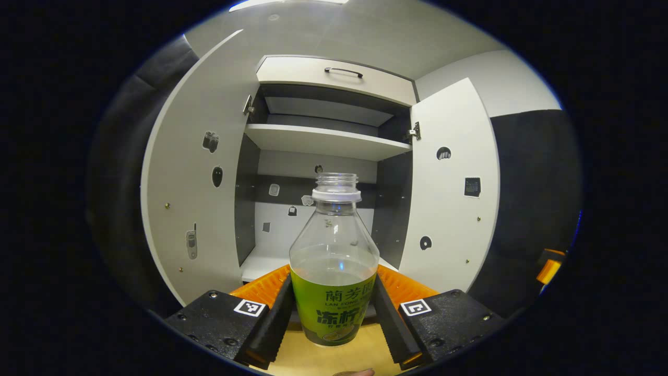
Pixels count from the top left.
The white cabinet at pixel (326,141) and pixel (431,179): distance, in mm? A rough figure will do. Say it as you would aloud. Three hundred twenty millimetres
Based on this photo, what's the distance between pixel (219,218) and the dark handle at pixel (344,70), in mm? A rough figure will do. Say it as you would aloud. Five hundred forty millimetres
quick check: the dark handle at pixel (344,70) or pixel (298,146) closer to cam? The dark handle at pixel (344,70)
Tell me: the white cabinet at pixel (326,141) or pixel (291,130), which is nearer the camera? Pixel (291,130)
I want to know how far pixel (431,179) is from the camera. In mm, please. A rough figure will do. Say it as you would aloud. Three hundred sixty-one millimetres
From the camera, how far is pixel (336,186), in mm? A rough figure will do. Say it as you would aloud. One hundred one millimetres
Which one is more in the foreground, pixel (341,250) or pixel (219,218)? Pixel (341,250)
